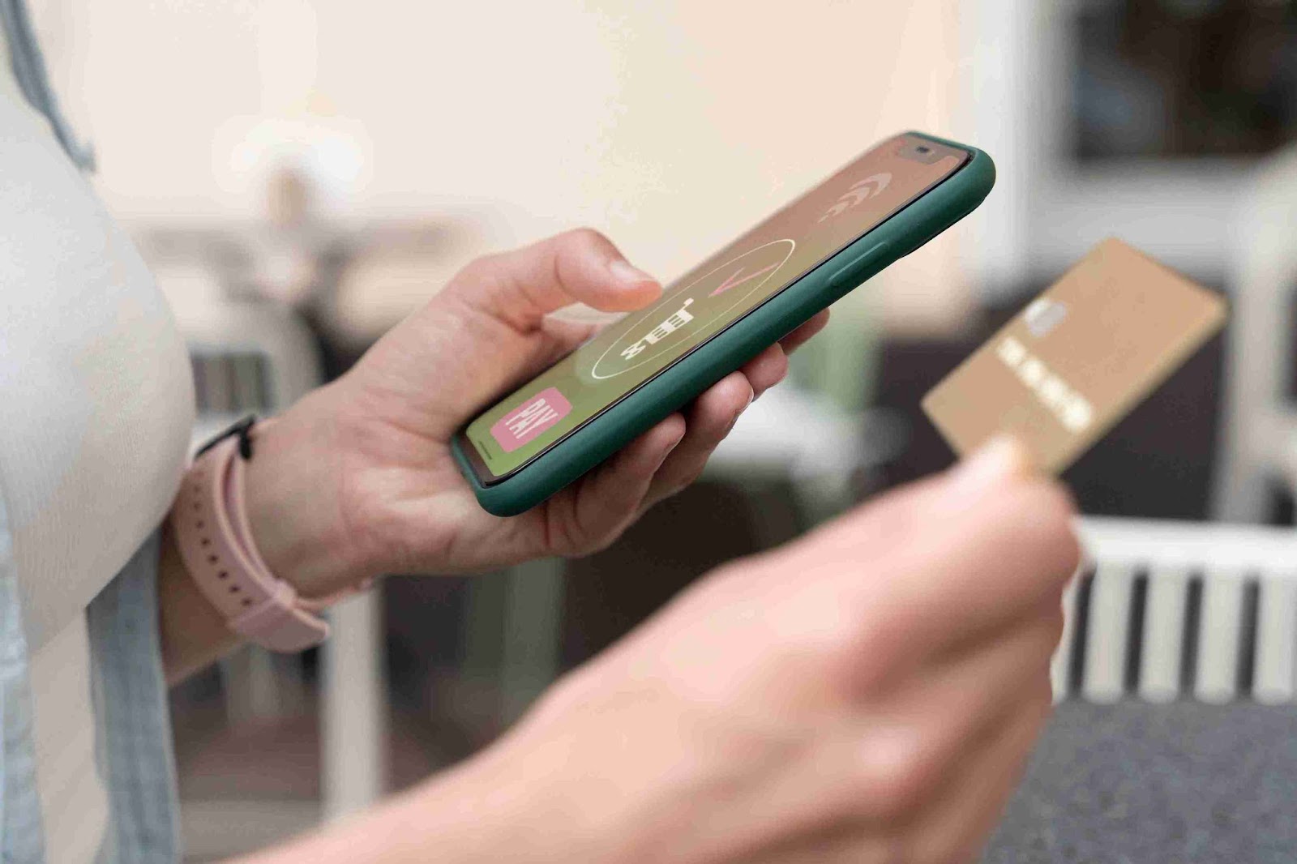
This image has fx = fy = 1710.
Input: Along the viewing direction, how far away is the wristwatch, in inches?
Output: 19.1
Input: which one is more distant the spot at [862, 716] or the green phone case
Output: green phone case
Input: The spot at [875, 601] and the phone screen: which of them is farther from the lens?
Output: phone screen
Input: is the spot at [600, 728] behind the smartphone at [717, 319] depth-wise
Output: no
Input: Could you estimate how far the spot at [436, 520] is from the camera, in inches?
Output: 19.3
